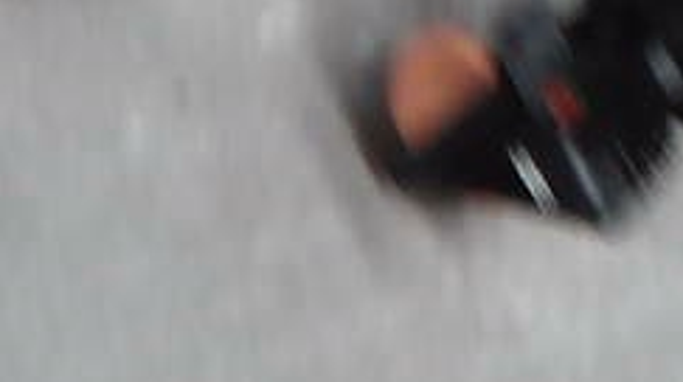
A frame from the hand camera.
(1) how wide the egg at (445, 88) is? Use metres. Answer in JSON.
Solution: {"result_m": 0.039}
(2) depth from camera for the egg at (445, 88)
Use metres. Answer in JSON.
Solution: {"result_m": 0.379}
